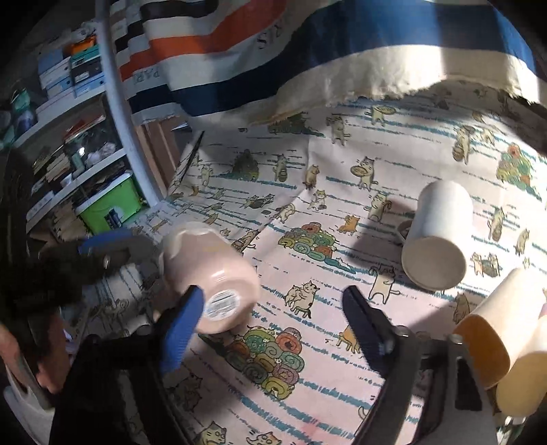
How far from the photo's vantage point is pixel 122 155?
0.948 m

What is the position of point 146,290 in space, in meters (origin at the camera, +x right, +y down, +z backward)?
(-0.179, 0.084, -0.249)

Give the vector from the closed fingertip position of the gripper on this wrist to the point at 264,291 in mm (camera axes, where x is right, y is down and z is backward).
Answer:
(-12, 29, -92)

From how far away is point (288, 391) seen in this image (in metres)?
0.134

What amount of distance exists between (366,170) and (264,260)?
20.2cm

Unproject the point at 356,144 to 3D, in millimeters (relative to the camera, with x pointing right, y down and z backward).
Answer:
(126, -130, -282)

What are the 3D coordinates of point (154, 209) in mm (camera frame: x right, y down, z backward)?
(-288, -52, -449)

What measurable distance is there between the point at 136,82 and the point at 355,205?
0.689 metres

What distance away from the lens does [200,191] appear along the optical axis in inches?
19.49

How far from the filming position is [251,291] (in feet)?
0.527

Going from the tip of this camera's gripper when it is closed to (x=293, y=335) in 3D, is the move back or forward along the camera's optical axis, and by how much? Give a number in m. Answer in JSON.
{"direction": "forward", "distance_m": 0.046}

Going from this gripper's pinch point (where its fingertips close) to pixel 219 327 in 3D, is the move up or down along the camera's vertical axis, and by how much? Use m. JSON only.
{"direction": "down", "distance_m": 0.044}

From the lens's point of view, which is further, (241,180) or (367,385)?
(241,180)

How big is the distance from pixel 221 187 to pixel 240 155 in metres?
0.087

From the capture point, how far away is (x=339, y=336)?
165 mm

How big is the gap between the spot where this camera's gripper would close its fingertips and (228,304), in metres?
0.048

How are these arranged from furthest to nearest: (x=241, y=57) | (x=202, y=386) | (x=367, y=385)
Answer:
(x=241, y=57), (x=202, y=386), (x=367, y=385)

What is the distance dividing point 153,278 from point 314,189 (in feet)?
0.962

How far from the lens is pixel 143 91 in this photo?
439mm

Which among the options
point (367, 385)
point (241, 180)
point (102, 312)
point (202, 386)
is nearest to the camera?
point (367, 385)

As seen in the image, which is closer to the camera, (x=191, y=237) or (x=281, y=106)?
(x=191, y=237)

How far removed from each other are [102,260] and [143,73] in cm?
64.4

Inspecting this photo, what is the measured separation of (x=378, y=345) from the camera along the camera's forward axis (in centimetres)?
6.6

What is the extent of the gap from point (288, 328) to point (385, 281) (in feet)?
0.371

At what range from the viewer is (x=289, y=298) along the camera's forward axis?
208 mm

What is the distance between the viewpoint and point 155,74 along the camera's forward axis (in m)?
0.416

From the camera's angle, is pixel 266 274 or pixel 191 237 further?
pixel 266 274
